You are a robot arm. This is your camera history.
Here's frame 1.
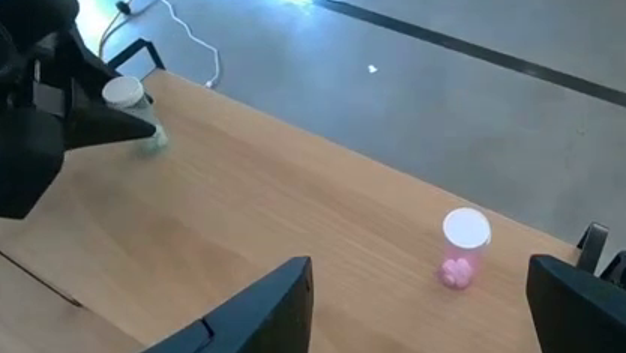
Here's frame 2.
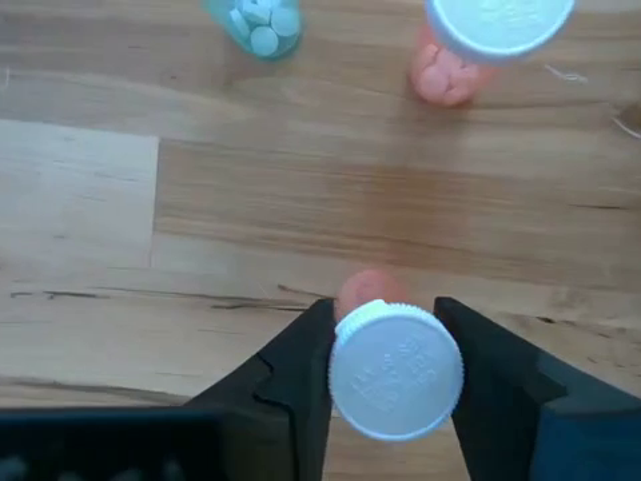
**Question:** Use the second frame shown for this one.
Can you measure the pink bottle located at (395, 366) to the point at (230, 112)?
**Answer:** 4.1 in.

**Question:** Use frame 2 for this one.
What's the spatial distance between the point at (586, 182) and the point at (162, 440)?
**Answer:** 5.8 in.

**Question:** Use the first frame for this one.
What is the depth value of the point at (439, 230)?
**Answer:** 13.3 in.

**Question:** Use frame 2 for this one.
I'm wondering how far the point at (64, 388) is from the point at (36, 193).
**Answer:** 2.8 in.

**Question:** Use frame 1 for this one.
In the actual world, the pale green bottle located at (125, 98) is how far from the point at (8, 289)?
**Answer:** 11.6 in.

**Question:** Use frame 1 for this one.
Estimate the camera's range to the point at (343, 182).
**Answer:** 14.7 in.

